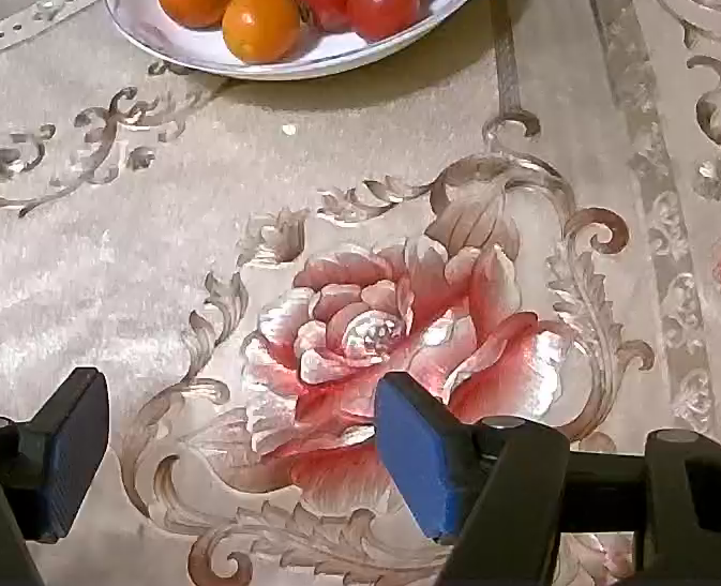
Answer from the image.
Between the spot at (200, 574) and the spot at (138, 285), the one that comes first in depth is the spot at (200, 574).
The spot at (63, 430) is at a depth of 10.2 cm.
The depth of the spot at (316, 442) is 23.8 cm.
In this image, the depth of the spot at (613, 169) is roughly 28.1 cm.
